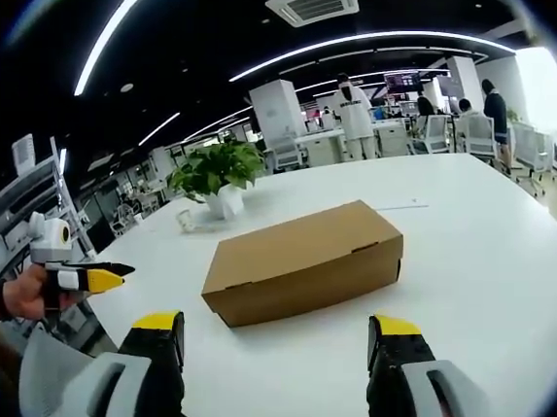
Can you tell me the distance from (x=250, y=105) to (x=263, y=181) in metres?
5.194

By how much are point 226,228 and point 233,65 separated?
3926 millimetres

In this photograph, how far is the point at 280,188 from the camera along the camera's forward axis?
3.234 feet

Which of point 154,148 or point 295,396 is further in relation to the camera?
point 154,148

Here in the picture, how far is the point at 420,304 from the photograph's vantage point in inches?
8.58

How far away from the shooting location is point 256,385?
0.186m

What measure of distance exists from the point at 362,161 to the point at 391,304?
0.921 m

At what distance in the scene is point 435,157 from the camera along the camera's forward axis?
0.778m

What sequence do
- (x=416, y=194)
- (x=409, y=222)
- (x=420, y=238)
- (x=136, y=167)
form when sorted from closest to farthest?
(x=420, y=238) → (x=409, y=222) → (x=416, y=194) → (x=136, y=167)

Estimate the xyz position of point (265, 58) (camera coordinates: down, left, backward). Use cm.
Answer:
(-304.9, 24.3, -335.4)

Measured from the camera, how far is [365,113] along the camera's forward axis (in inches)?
92.84

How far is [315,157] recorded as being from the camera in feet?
10.643

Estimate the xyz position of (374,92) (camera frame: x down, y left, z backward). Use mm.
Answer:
(-3557, -2900, -5034)

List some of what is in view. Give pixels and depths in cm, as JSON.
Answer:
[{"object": "shoe box", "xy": [303, 259], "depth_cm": 26.9}, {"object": "plant", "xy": [217, 175], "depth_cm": 67.7}]

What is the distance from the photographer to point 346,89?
2287 mm

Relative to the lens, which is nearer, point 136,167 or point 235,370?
point 235,370

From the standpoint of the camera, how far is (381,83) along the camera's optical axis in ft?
15.697

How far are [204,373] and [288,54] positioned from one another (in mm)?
4522
